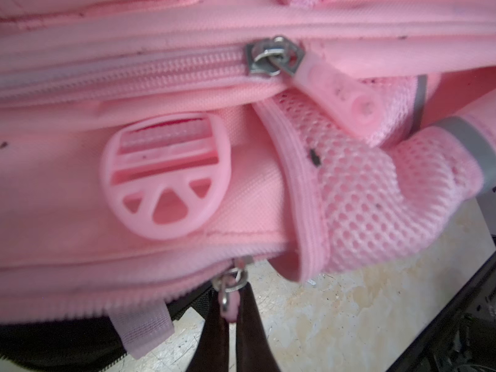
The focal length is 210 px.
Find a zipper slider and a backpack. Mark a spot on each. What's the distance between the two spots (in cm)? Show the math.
Zipper slider: pixel (352, 102), depth: about 6.5 cm
Backpack: pixel (161, 142), depth: about 6.8 cm
Difference across the image: about 6.2 cm
Depth difference = 6.8 - 6.5 = 0.3 cm
Distance = sqrt(difference across the image^2 + depth difference^2) = sqrt(6.2^2 + 0.3^2) = 6.2 cm
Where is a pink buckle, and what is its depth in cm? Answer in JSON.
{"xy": [166, 164], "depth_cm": 6.6}
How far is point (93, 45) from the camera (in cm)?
6.4
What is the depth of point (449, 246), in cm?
36.3
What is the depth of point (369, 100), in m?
0.066
